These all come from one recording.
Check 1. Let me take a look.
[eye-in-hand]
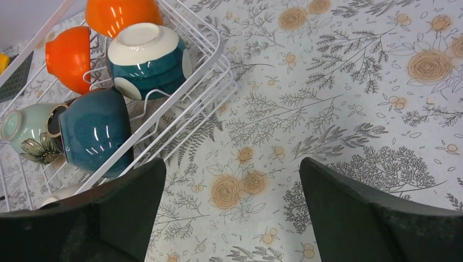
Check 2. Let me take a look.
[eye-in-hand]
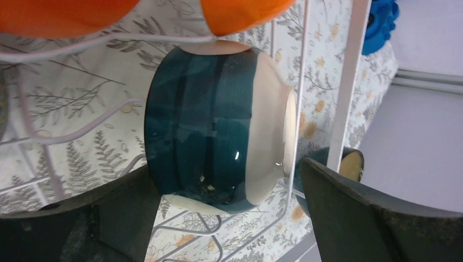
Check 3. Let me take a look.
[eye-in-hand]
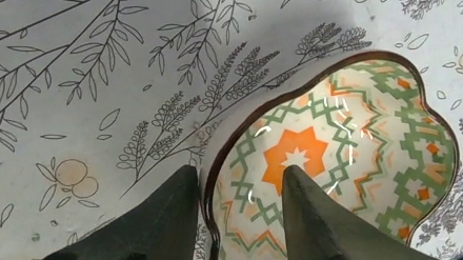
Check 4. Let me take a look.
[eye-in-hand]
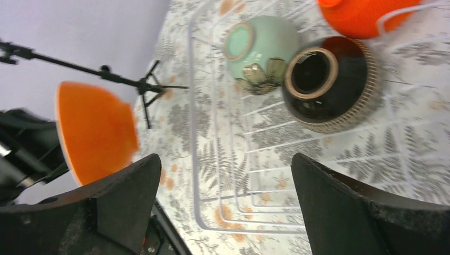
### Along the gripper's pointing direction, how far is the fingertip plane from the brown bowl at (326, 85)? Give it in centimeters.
Approximately 9.4 cm.

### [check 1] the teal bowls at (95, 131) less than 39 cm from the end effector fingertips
Yes.

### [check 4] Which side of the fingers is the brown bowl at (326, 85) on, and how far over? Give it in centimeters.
Right by 9.7 cm.

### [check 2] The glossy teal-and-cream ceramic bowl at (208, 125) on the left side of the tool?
Yes.

